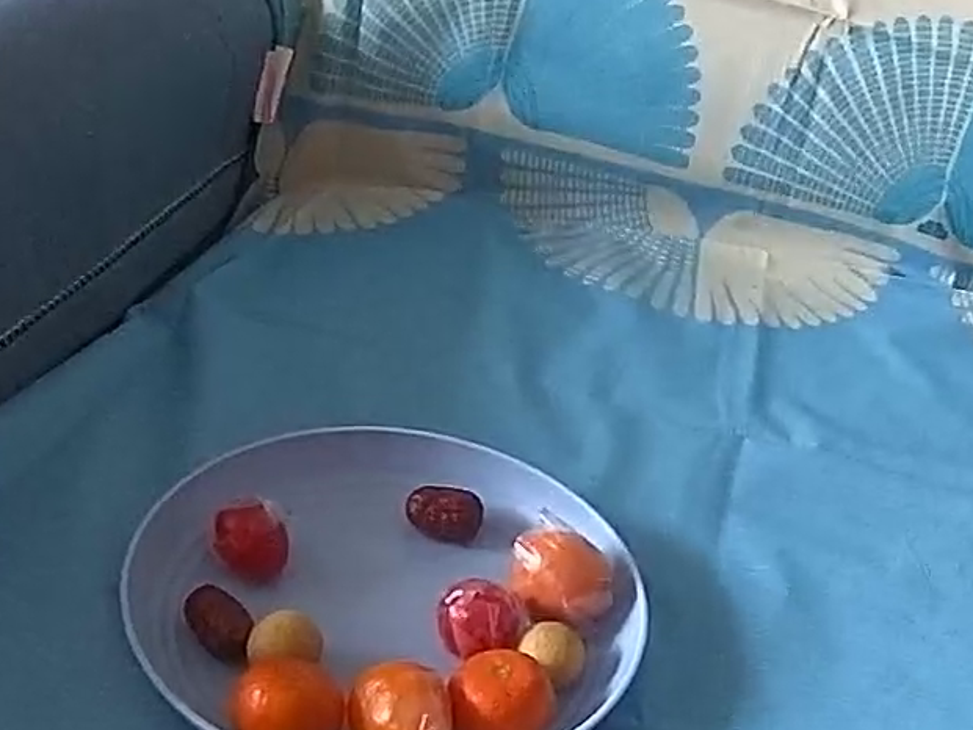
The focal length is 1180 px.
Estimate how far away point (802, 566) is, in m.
0.512
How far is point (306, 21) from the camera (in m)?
0.754
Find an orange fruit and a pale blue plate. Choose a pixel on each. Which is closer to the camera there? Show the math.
Orange fruit: pixel (282, 707), depth ~ 37.7 cm
Pale blue plate: pixel (368, 580), depth ~ 46.8 cm
Compare the depths: 37.7 < 46.8
Closer: orange fruit
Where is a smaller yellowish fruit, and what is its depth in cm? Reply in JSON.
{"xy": [552, 644], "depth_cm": 42.5}
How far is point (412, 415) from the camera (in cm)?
56.9
